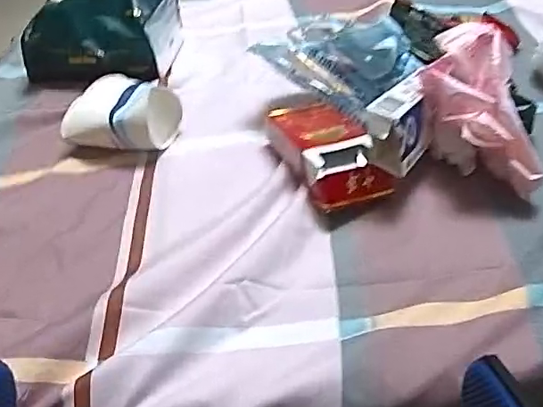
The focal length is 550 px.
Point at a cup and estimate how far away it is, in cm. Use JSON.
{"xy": [127, 115], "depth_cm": 45.8}
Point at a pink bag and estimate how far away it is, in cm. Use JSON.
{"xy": [481, 98], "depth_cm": 37.4}
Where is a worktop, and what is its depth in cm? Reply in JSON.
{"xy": [223, 294], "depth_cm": 35.2}
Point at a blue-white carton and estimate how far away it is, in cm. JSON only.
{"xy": [407, 120], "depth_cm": 37.6}
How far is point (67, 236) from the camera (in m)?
0.412
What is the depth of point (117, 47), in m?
0.544
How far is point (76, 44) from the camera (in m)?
0.555
